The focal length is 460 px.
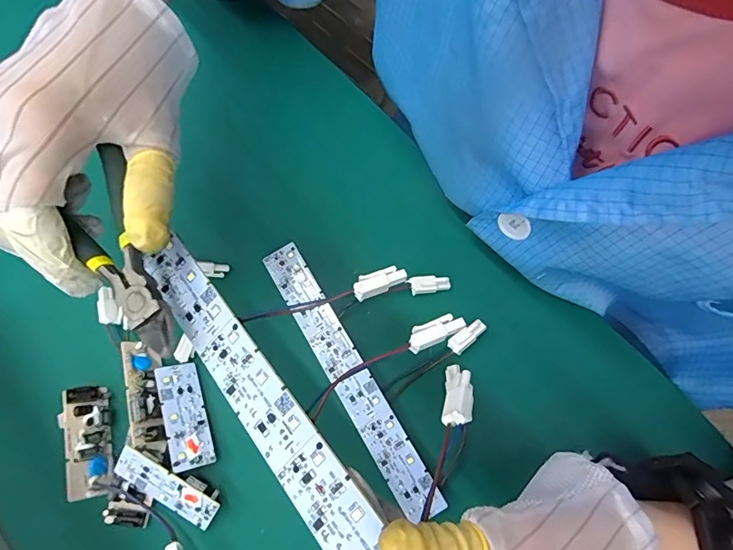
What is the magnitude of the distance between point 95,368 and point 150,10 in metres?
0.22

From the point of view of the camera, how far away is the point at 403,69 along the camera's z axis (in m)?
0.32

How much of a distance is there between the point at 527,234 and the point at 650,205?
0.276ft

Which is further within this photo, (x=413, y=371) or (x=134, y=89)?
(x=413, y=371)

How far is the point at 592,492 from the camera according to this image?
0.18 m

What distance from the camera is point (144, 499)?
0.898ft

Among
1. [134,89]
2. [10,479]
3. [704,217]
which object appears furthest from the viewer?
[10,479]

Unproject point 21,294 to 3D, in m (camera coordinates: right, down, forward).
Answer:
(-0.243, 0.014, 0.332)

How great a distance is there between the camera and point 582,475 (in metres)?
0.18

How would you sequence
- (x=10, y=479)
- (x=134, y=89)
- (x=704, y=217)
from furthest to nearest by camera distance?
(x=10, y=479) > (x=134, y=89) > (x=704, y=217)

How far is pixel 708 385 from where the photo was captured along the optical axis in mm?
275

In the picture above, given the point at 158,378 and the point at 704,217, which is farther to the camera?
the point at 158,378

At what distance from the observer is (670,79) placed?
19.1 cm

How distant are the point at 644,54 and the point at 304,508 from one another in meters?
0.22

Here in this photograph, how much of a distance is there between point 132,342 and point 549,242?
26.0cm

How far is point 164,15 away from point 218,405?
0.21 metres

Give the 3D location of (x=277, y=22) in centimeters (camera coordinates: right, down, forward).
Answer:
(-6.9, -19.7, 37.7)

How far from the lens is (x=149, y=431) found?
26.9 centimetres

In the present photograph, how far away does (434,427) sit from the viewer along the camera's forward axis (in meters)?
0.28

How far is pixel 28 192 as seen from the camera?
183mm

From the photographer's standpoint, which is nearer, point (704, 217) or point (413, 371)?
point (704, 217)

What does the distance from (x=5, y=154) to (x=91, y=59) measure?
1.99 inches

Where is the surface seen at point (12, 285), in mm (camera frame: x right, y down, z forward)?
(-251, 8, 335)
